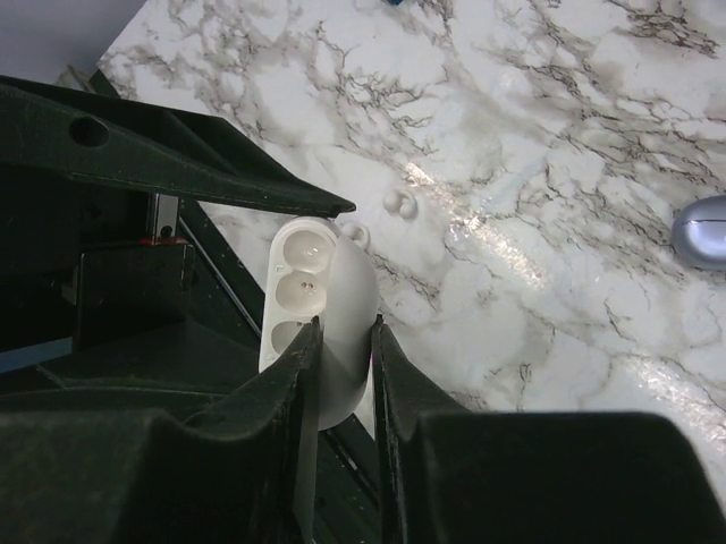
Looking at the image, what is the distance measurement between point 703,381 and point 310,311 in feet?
0.902

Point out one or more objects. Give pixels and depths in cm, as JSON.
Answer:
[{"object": "charging case", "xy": [302, 264], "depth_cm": 14.5}]

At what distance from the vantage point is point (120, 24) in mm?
577

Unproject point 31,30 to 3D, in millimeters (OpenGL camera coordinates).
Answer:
(-404, 295, -532)

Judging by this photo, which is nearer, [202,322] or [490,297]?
[490,297]

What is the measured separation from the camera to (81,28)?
559 mm

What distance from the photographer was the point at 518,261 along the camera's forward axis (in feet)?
1.104

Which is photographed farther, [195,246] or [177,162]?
[195,246]

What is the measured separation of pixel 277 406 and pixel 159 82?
555mm

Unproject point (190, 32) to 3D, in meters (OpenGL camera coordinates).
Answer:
(-0.207, 0.284, -0.517)

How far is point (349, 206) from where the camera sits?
0.492ft

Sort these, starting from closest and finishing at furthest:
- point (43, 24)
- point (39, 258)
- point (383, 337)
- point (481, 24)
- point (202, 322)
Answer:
point (383, 337)
point (39, 258)
point (481, 24)
point (202, 322)
point (43, 24)

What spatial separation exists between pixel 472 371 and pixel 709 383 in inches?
5.87

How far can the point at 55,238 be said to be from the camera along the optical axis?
149 mm

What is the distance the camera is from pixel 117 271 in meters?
0.172

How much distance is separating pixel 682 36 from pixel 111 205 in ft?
1.292

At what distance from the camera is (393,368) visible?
0.100 m

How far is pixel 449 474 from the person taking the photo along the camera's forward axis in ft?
0.103
